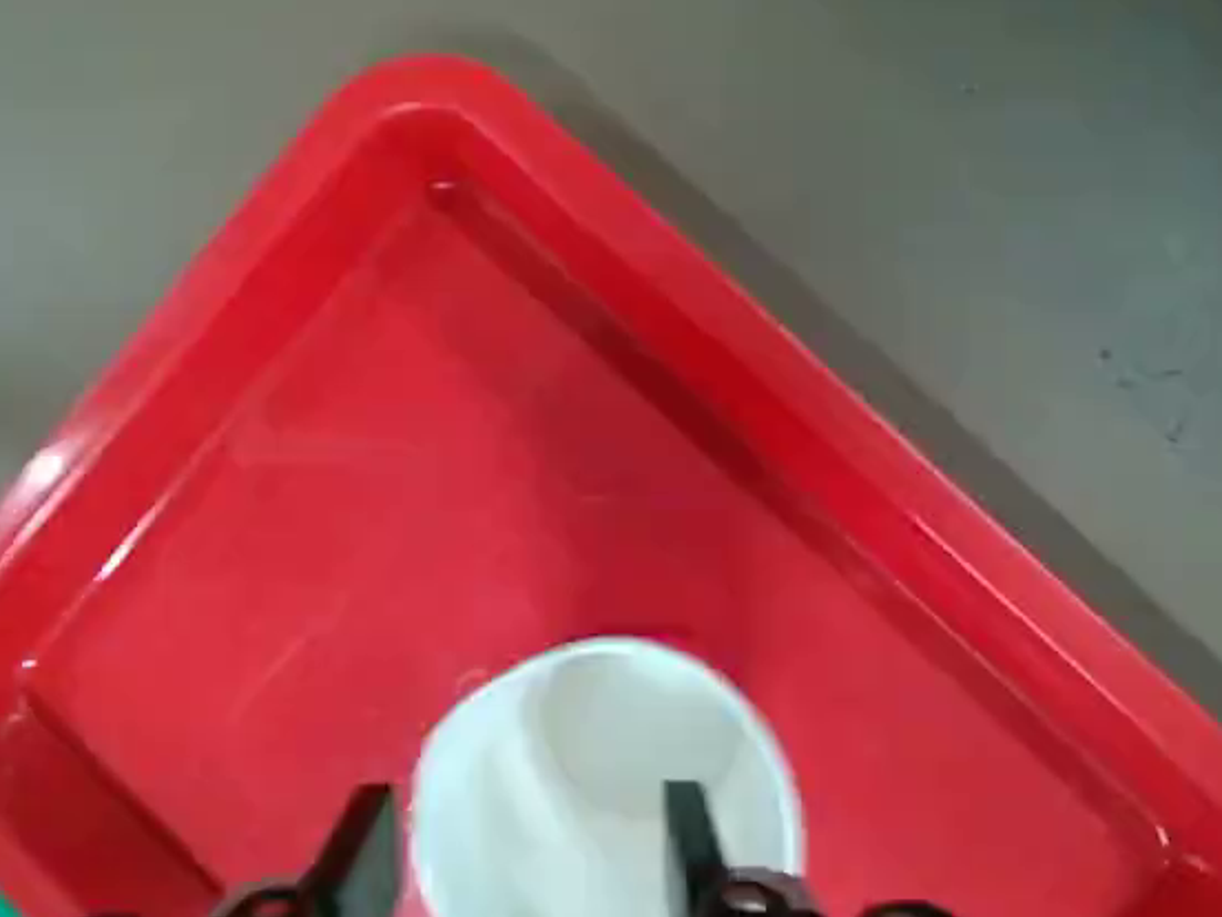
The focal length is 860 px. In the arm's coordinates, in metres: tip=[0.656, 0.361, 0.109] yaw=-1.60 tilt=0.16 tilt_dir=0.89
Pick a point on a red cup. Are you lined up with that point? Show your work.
Red cup: pixel (581, 718)
Spot straight below the gripper: (578, 730)
Gap right in the image ≈ 0.001 m
Gap up in the image ≈ 0.003 m
Image right, in the arm's axes = (cos(yaw), sin(yaw)) = (cos(-1.60), sin(-1.60)) = (-0.029, -1.000)
Image up, in the arm's axes = (-sin(yaw), cos(yaw)) = (1.000, -0.029)
Move = gap right * image right + gap up * image up = 0.001 * (-0.029, -1.000) + 0.003 * (1.000, -0.029) = (0.003, -0.001) m
Goal = tip + move = (0.656, 0.361) + (0.003, -0.001) = (0.659, 0.360) m
Length of the move = sqrt(0.003^2 + (-0.001)^2) = 0.003 m
Lined up (within 0.02 m)? 0.003 < 0.02, so yes
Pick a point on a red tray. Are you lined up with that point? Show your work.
Red tray: pixel (337, 512)
Spot straight below the gripper: (578, 730)
Gap right in the image ≈ -0.079 m
Gap up in the image ≈ 0.054 m
Image right, in the arm's axes = (cos(yaw), sin(yaw)) = (cos(-1.60), sin(-1.60)) = (-0.029, -1.000)
Image up, in the arm's axes = (-sin(yaw), cos(yaw)) = (1.000, -0.029)
Move = gap right * image right + gap up * image up = -0.079 * (-0.029, -1.000) + 0.054 * (1.000, -0.029) = (0.056, 0.077) m
Goal = tip + move = (0.656, 0.361) + (0.056, 0.077) = (0.712, 0.438) m
Length of the move = sqrt(0.056^2 + 0.077^2) = 0.095 m
Lined up (within 0.02 m)? 0.095 >= 0.02, so no
